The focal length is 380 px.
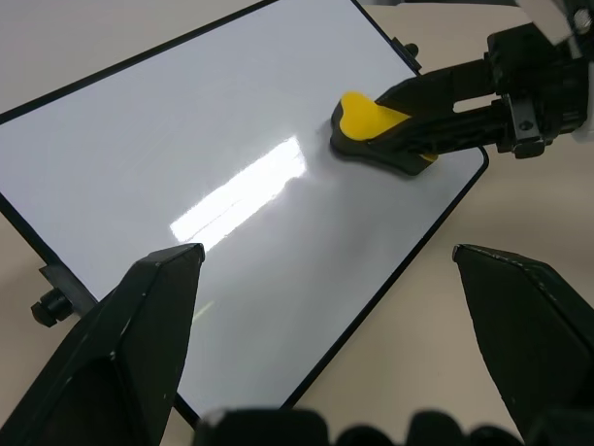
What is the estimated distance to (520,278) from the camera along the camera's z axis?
76mm

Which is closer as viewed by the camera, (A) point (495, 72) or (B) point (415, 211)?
(A) point (495, 72)

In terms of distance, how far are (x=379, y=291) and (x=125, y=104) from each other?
6.99 inches

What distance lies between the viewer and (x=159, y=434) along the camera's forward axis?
0.07 metres

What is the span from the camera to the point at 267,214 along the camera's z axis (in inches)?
8.53

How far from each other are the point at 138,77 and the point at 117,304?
186 mm

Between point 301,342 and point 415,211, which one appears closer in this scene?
point 301,342

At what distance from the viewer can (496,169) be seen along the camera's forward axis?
30.7 cm

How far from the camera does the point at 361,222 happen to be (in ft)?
0.78

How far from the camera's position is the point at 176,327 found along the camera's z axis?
83 mm

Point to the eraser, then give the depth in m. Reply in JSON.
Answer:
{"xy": [362, 120], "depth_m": 0.235}

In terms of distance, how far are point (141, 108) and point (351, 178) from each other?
131mm

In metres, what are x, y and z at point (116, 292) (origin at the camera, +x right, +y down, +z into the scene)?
(-0.033, 0.013, 0.070)

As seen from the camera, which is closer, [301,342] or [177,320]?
[177,320]

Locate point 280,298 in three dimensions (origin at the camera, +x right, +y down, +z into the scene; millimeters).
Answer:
(-9, 40, 203)

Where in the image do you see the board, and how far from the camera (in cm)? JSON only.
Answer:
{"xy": [182, 136], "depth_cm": 21.3}

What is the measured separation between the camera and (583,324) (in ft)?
0.21

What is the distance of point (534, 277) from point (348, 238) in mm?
158

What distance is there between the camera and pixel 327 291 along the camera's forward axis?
0.705 ft
